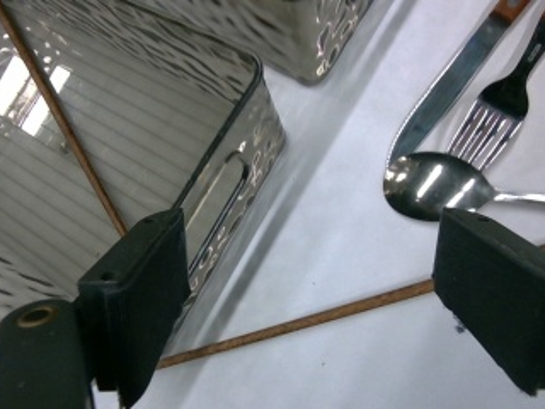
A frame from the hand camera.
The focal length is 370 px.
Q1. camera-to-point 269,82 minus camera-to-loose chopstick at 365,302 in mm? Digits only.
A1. 35

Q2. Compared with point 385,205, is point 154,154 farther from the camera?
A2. Yep.

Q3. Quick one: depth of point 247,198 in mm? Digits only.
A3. 202

